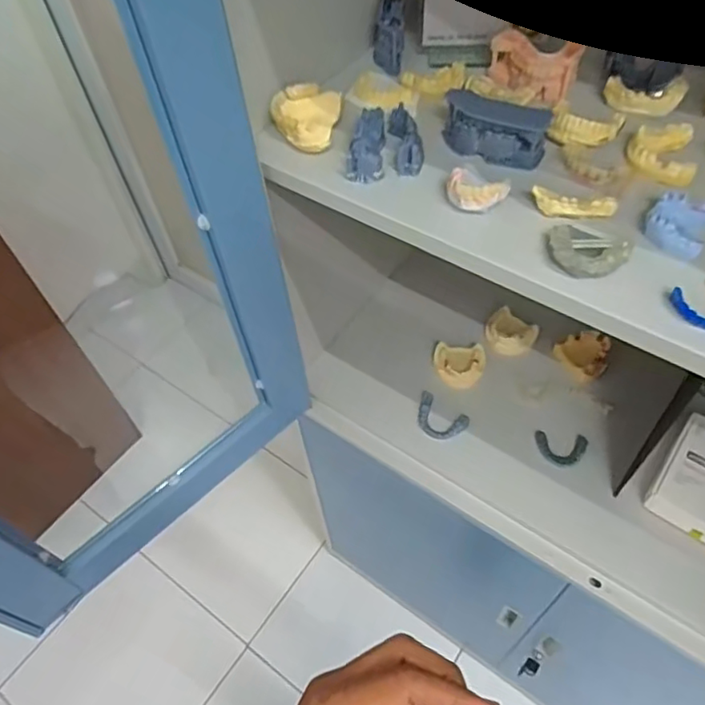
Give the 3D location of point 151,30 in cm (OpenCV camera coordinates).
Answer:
(-13.6, -21.7, 40.2)

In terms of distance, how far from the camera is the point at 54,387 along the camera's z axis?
4.250ft

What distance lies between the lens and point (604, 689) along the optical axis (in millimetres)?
1246

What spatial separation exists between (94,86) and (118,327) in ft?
2.486

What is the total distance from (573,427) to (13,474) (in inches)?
40.20

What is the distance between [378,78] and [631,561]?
630mm

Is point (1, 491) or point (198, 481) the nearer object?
point (198, 481)

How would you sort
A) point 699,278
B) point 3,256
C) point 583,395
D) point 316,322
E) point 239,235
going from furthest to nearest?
point 3,256 > point 316,322 > point 583,395 > point 239,235 > point 699,278

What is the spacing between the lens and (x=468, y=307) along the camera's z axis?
961mm

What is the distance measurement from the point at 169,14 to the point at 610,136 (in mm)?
371

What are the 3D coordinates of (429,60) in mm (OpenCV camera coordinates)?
(82, -308, 629)

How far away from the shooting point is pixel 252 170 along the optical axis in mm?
535

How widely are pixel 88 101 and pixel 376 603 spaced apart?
139.2 centimetres

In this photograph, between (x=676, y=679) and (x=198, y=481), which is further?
(x=676, y=679)

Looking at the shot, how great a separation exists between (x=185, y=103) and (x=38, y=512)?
1.016 m

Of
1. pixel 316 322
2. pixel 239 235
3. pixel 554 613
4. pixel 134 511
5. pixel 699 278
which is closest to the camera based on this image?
pixel 699 278

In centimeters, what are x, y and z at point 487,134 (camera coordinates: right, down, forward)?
(11.7, -19.0, 51.8)

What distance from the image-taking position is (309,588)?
1408 mm

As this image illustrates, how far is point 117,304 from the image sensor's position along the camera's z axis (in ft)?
6.341

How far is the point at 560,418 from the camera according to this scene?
80.5 cm

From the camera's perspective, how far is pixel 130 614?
1.392 metres

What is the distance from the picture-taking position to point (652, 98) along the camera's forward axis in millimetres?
537

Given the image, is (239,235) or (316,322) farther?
(316,322)
